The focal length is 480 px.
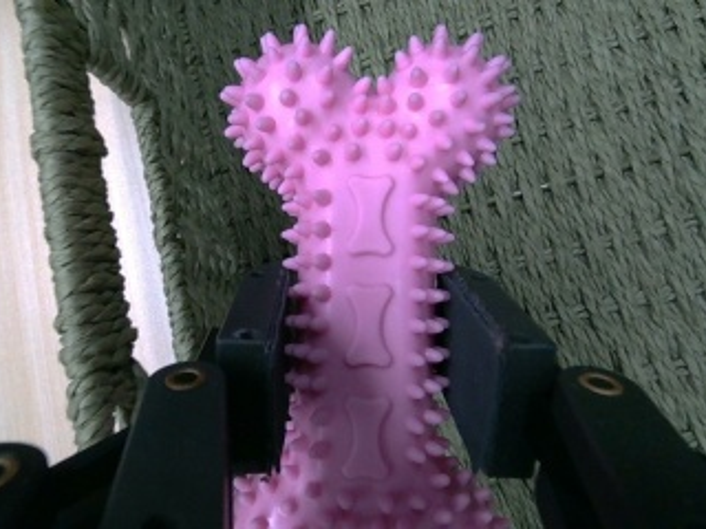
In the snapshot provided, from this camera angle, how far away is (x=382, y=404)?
0.245 feet

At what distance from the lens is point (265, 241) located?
0.659 feet

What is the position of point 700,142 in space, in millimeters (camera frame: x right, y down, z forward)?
(131, -46, 192)

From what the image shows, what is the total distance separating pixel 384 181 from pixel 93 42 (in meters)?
0.09

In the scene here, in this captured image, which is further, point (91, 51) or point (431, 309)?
point (91, 51)

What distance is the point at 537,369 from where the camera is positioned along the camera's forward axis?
0.07 meters

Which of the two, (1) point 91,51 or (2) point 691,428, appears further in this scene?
(2) point 691,428

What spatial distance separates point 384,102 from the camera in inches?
3.05

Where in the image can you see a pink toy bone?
(367, 274)

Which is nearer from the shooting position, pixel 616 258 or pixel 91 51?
pixel 91 51

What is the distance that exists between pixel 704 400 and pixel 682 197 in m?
0.07

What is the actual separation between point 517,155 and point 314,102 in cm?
14.2

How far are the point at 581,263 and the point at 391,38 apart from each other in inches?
4.79

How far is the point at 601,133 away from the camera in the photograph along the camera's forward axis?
19.6cm

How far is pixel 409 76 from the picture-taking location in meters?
0.08

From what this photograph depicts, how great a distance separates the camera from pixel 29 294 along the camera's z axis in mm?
215

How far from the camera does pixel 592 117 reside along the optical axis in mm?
197

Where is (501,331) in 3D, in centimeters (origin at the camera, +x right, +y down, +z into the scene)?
(2.1, 1.0, 7.0)
